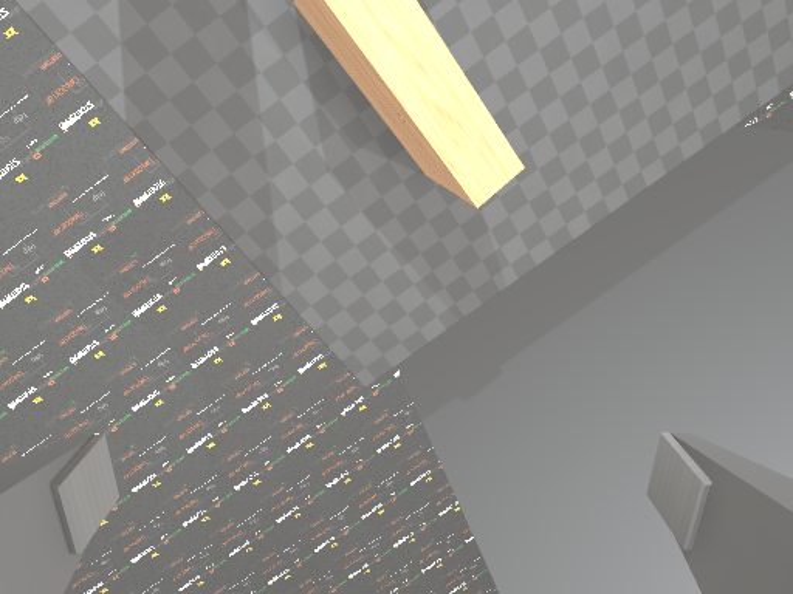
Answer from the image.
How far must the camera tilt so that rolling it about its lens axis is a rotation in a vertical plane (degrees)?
62°
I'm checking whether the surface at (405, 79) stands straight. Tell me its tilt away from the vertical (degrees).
90°
